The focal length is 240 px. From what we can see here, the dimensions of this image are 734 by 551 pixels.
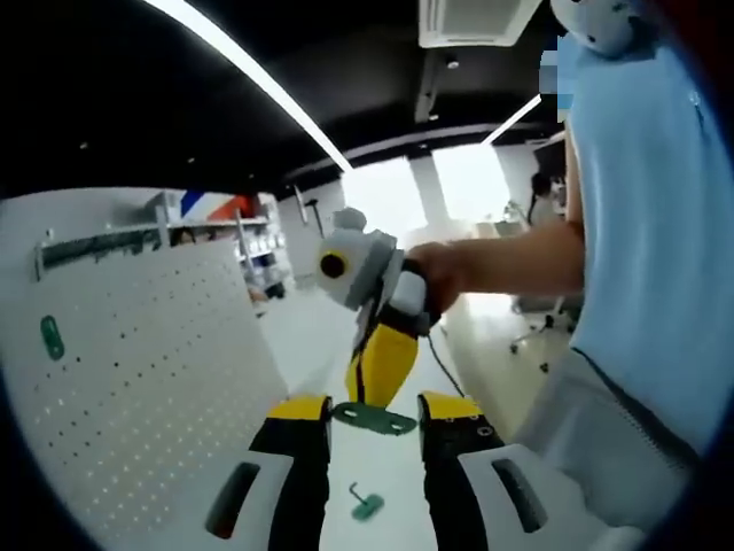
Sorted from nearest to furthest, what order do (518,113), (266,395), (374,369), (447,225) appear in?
(374,369), (266,395), (518,113), (447,225)

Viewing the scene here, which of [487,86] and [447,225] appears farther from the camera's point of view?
[447,225]

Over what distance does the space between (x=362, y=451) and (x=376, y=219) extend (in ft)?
17.40

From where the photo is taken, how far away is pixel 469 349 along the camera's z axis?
184.1 cm

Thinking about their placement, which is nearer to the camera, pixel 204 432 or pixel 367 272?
pixel 367 272

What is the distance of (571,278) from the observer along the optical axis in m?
0.21

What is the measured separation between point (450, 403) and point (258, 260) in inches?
176.36

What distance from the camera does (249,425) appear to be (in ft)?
1.13

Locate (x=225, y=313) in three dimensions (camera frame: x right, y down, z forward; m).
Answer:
(-0.259, 0.059, 0.377)

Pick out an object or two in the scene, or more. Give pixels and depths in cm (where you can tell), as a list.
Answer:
- green hook (365, 505)
- desk (380, 482): 24.1 cm
- green plate (374, 419): 10.9 cm

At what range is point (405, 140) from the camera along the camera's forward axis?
14.401 ft

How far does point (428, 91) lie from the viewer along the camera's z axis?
277.6 centimetres

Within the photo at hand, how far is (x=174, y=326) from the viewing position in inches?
10.22

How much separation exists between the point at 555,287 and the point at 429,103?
14.060 ft

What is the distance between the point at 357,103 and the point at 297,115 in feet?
4.25

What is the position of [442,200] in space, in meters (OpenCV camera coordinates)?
(1.602, -1.805, 5.124)

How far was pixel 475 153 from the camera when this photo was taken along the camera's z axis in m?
4.80

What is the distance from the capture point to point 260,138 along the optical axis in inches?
115.64
